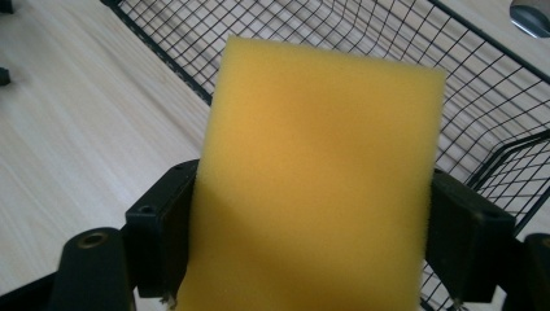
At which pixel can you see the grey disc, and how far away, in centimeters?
(532, 13), 24.6 centimeters

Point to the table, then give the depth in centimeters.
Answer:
[71,141], 25.8 centimeters

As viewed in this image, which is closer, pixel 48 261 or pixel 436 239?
pixel 436 239

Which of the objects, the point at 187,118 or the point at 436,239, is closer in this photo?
the point at 436,239

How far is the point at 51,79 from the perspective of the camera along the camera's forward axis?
0.274 meters

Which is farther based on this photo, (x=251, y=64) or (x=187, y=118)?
(x=187, y=118)

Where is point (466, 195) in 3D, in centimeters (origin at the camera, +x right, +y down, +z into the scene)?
(5.0, 1.0, 7.3)

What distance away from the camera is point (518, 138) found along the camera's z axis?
229 mm

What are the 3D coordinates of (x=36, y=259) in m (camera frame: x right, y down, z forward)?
(-0.201, 0.088, 0.237)

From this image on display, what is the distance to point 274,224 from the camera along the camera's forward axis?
7.9 cm

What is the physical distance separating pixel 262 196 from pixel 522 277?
0.202 ft

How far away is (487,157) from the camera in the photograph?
0.743ft

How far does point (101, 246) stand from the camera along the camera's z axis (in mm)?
60

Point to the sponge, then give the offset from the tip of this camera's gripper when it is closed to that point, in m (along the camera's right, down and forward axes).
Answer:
(318, 169), offset (0.004, -0.005, -0.033)

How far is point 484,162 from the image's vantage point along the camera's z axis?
226 millimetres

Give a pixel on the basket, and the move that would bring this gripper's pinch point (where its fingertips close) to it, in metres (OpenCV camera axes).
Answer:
(195, 39), offset (-0.084, -0.120, 0.157)

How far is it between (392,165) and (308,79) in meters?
0.034

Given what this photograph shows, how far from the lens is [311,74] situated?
8.2 cm

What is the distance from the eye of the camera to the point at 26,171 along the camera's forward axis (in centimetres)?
25.5

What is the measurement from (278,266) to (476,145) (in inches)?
8.94

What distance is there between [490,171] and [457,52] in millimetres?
107
